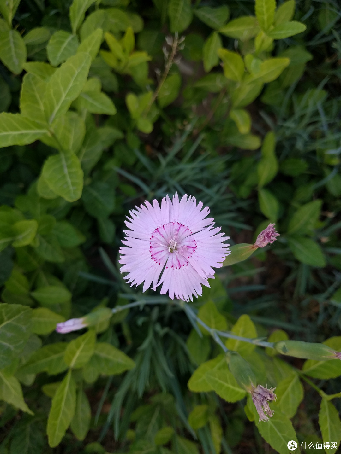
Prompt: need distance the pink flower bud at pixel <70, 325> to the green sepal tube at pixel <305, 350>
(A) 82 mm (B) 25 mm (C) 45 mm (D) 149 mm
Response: A

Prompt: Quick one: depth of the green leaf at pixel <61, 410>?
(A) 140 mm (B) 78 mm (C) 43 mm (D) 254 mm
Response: A

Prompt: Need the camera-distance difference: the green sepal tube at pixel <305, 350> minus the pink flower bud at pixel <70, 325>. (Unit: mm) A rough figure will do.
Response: -22 mm

